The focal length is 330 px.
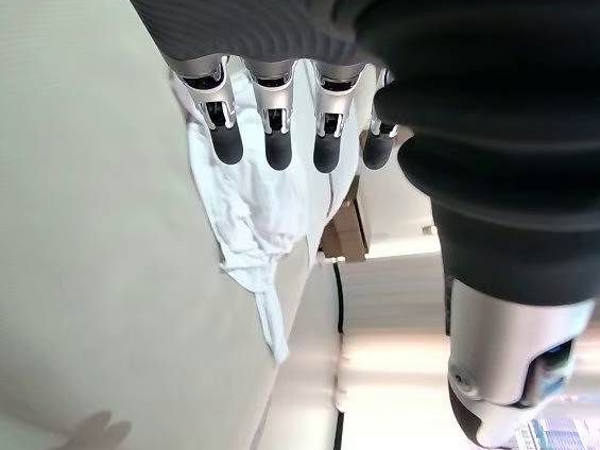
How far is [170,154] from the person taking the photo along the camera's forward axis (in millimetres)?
353

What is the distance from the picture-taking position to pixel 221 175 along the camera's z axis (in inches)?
16.26

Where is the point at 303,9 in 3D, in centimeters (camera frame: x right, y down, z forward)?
(0.1, -4.2, 6.6)

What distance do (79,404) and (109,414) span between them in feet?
0.10

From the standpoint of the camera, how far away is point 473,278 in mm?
61

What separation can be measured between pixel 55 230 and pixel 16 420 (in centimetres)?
16.5

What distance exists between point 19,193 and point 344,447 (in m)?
2.42

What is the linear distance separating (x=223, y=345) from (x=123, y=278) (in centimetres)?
16.4

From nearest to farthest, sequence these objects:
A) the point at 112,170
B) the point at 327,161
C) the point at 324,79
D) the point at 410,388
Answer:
the point at 324,79
the point at 327,161
the point at 112,170
the point at 410,388

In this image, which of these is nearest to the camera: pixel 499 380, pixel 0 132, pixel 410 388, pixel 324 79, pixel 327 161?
pixel 499 380

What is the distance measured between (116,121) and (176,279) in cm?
16.4

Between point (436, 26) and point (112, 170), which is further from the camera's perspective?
point (112, 170)

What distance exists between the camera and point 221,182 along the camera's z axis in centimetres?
41.3

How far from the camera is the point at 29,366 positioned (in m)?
0.25

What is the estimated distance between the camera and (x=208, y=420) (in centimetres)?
37.7

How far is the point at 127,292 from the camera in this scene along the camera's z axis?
0.30 meters

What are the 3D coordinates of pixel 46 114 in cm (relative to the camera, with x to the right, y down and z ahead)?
(-19.0, -8.3, 24.8)

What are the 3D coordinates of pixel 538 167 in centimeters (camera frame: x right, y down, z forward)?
(3.6, -0.9, 5.0)

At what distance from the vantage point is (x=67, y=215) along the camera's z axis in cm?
25.9

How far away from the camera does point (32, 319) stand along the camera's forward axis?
9.65 inches

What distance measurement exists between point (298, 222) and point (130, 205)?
0.27 m

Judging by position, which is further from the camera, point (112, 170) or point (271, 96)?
point (112, 170)

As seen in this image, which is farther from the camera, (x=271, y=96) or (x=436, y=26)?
(x=271, y=96)
